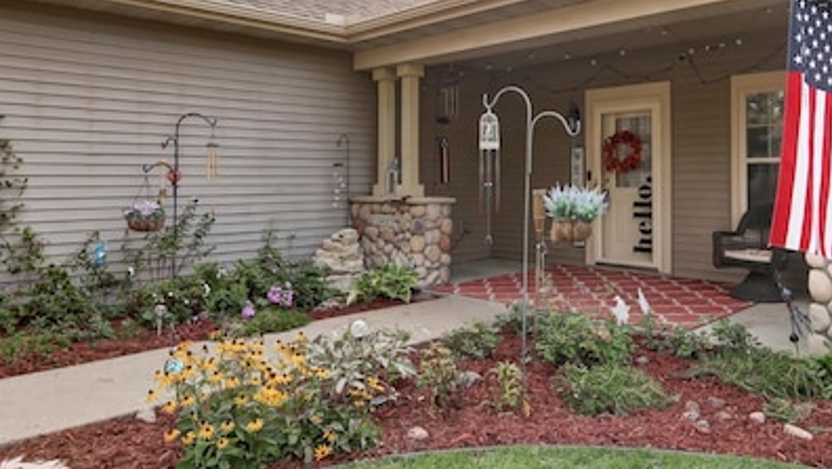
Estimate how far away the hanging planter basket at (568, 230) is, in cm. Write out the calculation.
Edge pixels: (550, 229), (591, 233)
Real size ≈ 23.0 cm
Size in the image = √((591 − 550)² + (233 − 229)²) = 41 px
Focal length ≈ 690 px
Depth = focal length × real size ÷ size in the image = 690 × 23.0 ÷ 41 = 387.1 cm
